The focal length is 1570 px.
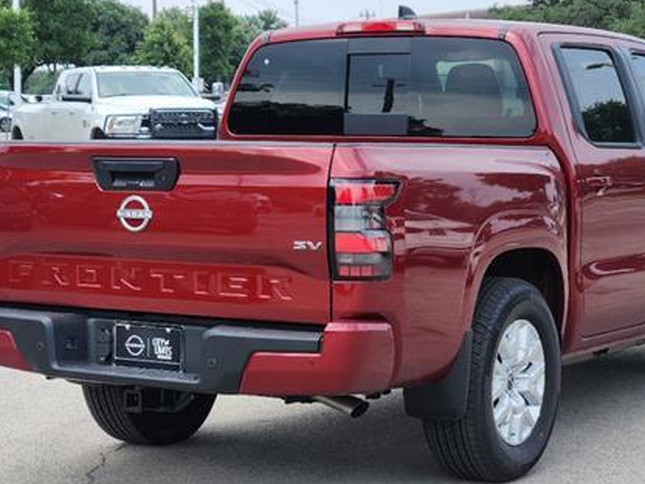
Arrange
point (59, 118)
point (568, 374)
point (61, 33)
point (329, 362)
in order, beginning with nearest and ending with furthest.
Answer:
point (329, 362) → point (568, 374) → point (59, 118) → point (61, 33)

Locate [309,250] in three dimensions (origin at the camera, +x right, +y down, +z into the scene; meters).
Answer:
(-0.05, 0.03, 5.54)

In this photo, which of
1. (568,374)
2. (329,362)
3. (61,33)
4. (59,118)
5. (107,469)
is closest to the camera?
(329,362)

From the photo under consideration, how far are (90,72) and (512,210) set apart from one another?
20499mm

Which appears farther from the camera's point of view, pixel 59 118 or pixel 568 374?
pixel 59 118

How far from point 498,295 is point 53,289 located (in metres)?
1.76

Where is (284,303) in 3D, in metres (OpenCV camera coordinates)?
(-0.14, 0.22, 5.63)

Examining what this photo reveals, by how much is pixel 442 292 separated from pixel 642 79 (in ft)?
8.36

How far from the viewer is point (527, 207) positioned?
21.0 ft

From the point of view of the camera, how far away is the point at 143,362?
595cm

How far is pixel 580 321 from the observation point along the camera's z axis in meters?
7.03

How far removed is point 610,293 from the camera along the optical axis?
23.8ft

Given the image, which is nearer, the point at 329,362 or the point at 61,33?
the point at 329,362

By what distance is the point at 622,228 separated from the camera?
7303 mm

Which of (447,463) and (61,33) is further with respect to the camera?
(61,33)

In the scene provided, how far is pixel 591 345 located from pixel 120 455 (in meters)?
2.22

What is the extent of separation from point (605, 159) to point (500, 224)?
1.20m

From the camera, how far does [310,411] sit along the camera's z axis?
319 inches

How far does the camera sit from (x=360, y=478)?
655 cm

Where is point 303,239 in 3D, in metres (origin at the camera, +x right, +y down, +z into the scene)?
(-0.07, -0.01, 5.55)

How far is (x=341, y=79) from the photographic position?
737 cm

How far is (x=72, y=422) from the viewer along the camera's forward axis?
308 inches

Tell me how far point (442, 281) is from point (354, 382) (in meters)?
0.55
